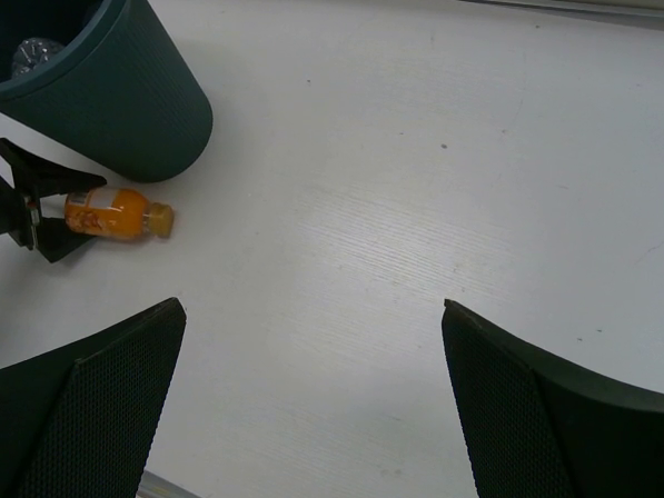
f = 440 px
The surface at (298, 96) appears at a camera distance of 597 millimeters.
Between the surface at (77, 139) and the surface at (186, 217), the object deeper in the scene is the surface at (186, 217).
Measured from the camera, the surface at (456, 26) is 584 millimeters away.
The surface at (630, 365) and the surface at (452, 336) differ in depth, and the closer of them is the surface at (452, 336).
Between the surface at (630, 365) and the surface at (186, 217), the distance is 539 millimeters.
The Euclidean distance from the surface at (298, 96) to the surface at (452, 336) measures 523 millimeters.
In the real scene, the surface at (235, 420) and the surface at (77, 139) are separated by 348 millimeters, point to point.
